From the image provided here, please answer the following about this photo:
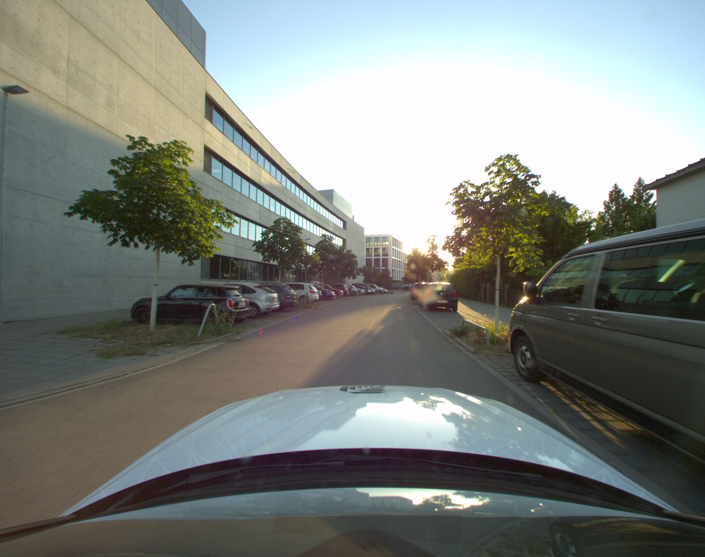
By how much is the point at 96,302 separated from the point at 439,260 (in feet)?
57.8

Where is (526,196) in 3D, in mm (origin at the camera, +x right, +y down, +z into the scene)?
(3745, -1735, 5862)

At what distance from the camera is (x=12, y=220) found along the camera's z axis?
9027 millimetres

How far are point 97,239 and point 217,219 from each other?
739 cm

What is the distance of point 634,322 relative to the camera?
7.43 ft

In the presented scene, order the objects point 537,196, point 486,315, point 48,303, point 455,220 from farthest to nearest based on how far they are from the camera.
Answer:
1. point 48,303
2. point 455,220
3. point 486,315
4. point 537,196

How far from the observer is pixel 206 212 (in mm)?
7898

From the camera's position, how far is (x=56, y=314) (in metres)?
10.2

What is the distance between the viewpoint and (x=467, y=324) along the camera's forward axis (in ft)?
24.7

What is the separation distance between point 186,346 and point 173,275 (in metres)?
11.2

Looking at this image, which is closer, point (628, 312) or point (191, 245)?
point (628, 312)

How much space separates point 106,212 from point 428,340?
8.92 metres

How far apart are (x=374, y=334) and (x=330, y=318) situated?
13.0ft

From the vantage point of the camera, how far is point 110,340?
6.65 m

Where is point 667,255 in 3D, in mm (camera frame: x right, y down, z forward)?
(2532, -186, 2153)

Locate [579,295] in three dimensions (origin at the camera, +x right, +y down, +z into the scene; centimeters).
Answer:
(252, 19, 299)

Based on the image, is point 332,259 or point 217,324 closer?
point 217,324

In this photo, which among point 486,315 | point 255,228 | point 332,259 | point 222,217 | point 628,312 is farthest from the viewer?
point 332,259

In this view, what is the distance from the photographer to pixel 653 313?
213 cm

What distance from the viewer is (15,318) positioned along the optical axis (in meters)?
9.10

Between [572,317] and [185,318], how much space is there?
10131mm

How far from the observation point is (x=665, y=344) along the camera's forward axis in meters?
2.02

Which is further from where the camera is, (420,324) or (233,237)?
(233,237)
